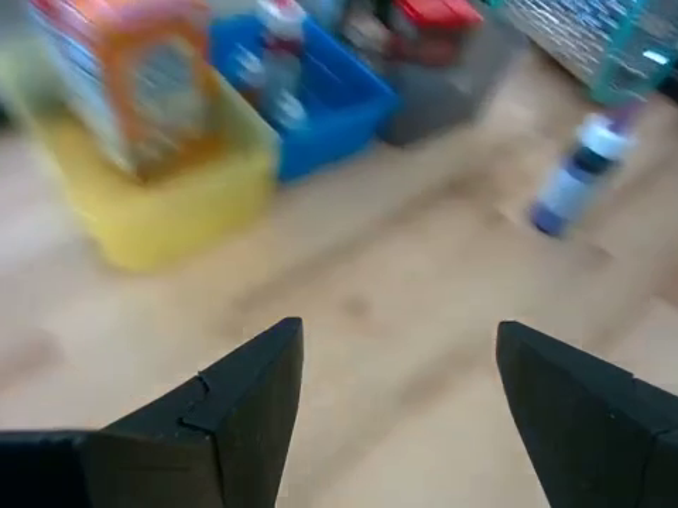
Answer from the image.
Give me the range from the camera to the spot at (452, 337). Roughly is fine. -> 0.30 m
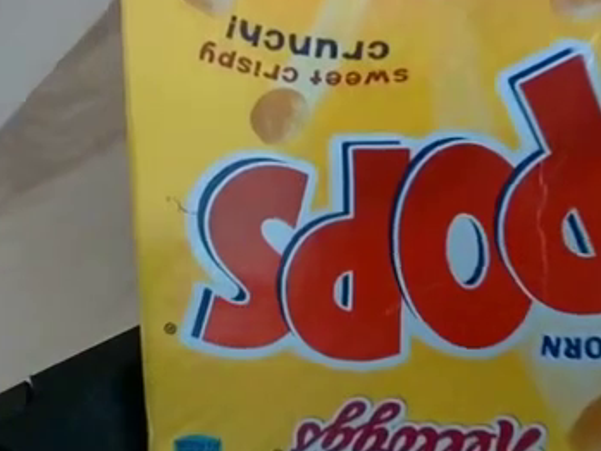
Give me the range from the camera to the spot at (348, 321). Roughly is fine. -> 0.07 m
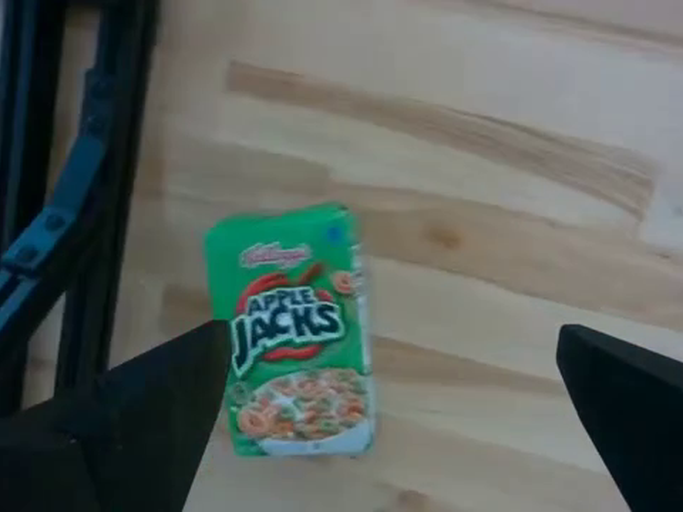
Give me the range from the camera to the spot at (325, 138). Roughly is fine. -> 0.26 m
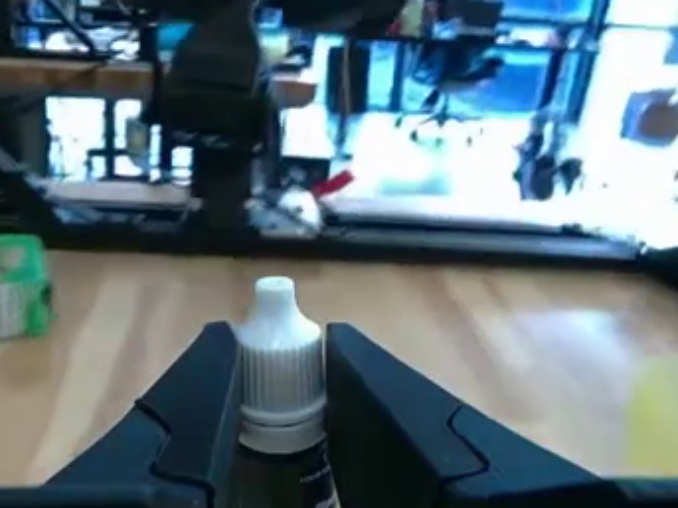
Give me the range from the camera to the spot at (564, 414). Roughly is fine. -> 0.38 m
